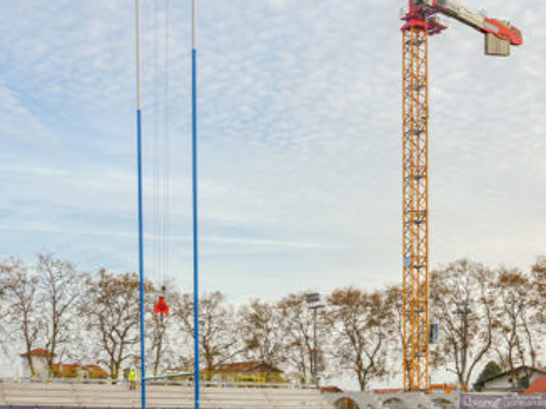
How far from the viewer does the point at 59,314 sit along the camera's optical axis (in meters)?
82.0

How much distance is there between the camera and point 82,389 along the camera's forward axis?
5830cm

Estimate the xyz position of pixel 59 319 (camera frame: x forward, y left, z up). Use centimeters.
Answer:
(8243, 1835, -993)

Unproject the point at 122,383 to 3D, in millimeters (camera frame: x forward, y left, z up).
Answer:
(62277, 9753, -11727)

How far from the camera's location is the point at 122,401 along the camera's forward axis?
58.1 meters

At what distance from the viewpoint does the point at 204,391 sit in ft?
200

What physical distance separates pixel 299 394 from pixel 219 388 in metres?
6.29

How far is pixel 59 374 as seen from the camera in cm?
8036

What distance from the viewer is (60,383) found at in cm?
5911

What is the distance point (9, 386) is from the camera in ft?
185

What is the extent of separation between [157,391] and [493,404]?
22956 millimetres

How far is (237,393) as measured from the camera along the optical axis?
63039 millimetres

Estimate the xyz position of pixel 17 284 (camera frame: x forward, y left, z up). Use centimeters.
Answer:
(8035, 2134, -669)

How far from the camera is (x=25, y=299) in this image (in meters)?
80.9
